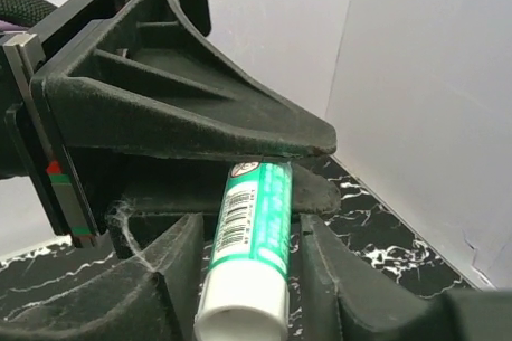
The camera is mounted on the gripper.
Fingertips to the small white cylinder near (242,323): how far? 51 millimetres
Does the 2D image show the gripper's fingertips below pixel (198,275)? no
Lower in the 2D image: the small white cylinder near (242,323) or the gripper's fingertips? the small white cylinder near (242,323)
